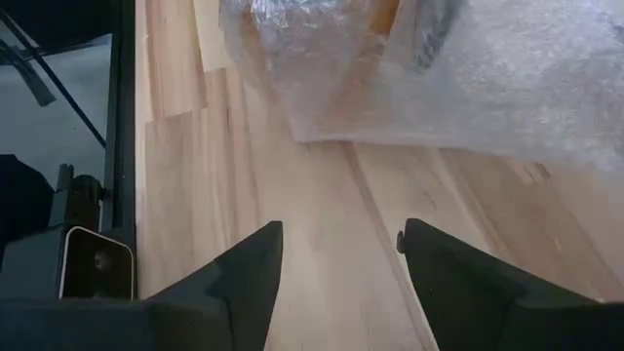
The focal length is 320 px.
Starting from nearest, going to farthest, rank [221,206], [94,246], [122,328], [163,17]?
[122,328], [94,246], [221,206], [163,17]

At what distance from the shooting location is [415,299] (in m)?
0.16

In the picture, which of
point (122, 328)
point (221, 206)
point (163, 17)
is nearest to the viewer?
point (122, 328)

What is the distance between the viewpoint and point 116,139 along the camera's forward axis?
216mm

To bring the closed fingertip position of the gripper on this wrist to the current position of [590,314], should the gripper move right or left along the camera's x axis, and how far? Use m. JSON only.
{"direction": "right", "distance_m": 0.028}

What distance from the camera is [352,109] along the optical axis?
0.21 m

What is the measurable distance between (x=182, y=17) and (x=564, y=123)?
0.993ft

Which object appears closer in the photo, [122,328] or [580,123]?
[122,328]

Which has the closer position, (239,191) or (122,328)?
(122,328)

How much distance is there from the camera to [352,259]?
0.17m

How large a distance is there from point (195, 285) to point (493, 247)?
0.16 m

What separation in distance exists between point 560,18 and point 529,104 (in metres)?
0.10

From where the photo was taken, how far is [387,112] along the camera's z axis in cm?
20.9

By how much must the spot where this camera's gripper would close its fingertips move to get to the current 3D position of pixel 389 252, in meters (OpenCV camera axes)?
(0.033, 0.022, 0.062)

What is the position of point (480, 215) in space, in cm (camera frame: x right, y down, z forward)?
(9.6, 2.2, 17.7)

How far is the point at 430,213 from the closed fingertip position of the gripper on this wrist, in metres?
0.09

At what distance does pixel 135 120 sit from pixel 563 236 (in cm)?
27.6

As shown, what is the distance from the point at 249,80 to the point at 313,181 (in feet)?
0.32

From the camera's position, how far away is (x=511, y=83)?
0.22 m

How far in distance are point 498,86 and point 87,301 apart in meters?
0.25

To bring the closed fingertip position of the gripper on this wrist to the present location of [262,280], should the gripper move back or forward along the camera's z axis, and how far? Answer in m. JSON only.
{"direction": "back", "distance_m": 0.031}

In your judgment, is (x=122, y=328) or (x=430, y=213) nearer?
(x=122, y=328)

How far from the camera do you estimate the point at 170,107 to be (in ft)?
0.74

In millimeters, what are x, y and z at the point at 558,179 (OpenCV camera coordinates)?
(146, 2, 184)

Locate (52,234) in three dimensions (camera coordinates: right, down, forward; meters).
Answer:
(-0.106, 0.024, 0.129)

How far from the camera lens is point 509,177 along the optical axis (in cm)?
18.7

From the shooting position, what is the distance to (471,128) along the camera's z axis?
20.3cm
